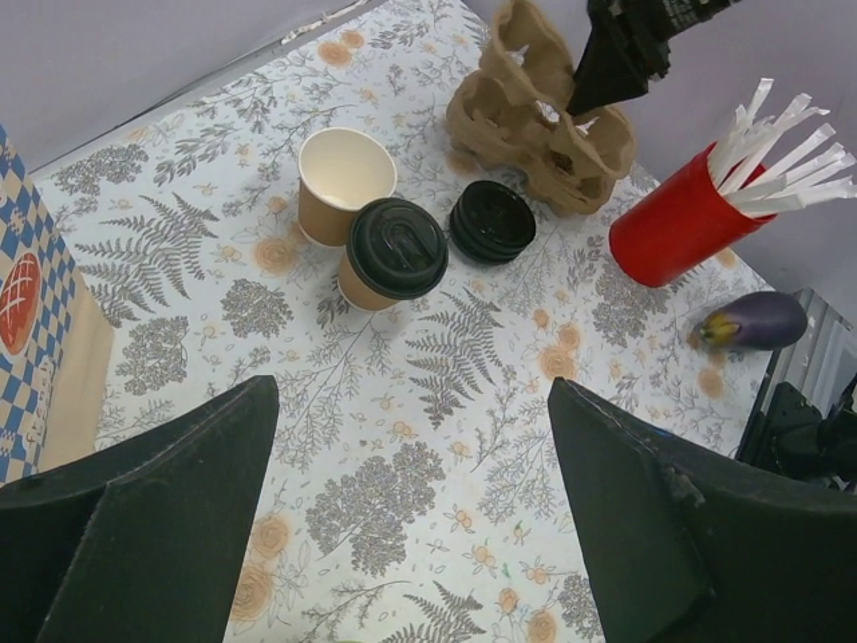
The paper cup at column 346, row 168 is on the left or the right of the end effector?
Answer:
left
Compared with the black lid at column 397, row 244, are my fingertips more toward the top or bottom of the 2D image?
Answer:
bottom
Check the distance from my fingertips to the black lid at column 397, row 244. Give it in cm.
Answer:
28.8 centimeters
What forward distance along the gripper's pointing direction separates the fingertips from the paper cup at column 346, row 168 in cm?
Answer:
32.6 centimeters
